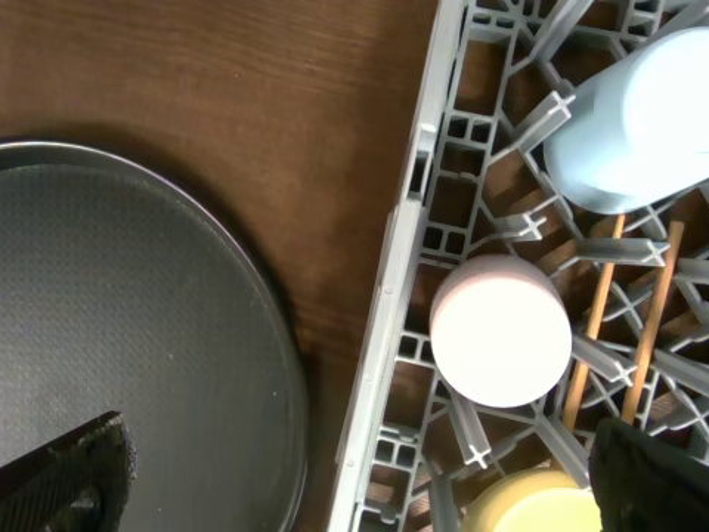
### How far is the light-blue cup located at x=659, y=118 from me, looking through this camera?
19 centimeters

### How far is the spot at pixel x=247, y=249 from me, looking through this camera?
31 centimeters

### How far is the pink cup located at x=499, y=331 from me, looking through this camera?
20 centimeters

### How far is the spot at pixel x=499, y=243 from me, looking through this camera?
29 centimeters

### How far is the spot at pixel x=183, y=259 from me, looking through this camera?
32 centimeters

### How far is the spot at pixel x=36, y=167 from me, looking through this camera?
32 centimeters

